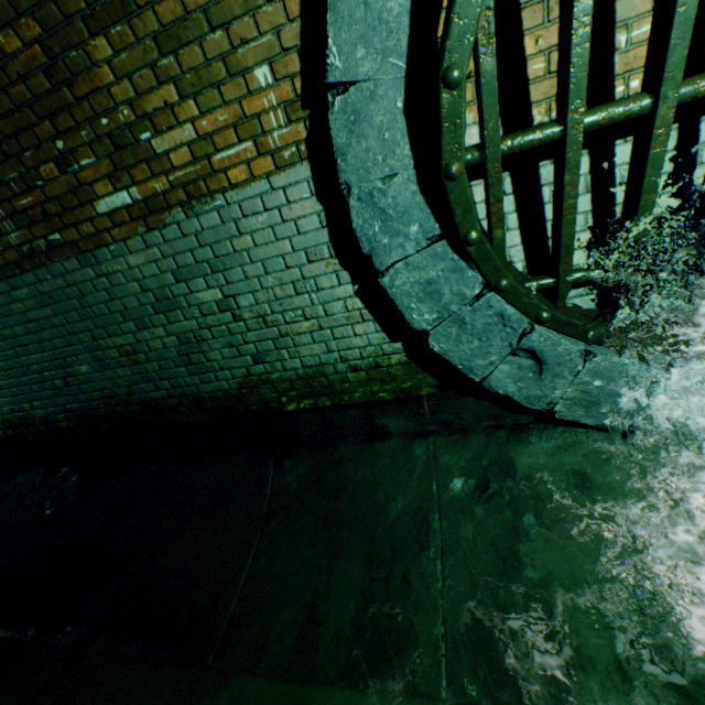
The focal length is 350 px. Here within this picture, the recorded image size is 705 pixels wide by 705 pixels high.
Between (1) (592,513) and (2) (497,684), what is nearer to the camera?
(2) (497,684)

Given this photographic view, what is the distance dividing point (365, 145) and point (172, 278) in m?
1.66

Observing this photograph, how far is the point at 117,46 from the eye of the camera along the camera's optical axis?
5.98ft

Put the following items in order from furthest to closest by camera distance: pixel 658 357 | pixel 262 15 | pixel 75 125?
pixel 75 125, pixel 658 357, pixel 262 15

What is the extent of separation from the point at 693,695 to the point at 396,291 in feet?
6.71

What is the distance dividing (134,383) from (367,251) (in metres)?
2.48

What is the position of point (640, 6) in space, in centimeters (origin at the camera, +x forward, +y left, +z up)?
(145, -118, 142)

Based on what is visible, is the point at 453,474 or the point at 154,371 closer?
the point at 453,474

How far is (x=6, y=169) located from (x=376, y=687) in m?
3.71

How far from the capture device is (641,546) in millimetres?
1779

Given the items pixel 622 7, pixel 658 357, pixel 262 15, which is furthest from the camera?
pixel 658 357

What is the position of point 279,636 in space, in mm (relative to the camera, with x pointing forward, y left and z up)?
(1935, 402, -1557)

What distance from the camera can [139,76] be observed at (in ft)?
6.20

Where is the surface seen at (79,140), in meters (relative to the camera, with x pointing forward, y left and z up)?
(2.13, 1.65, 1.28)

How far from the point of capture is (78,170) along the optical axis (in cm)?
224

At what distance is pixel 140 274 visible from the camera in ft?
8.38

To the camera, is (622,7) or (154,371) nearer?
(622,7)

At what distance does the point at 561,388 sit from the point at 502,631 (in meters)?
1.26

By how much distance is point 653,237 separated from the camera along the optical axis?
6.02 ft

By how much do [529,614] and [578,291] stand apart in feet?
5.60

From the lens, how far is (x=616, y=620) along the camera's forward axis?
5.22ft

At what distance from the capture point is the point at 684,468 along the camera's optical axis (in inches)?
76.0

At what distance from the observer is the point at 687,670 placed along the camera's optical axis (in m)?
1.40
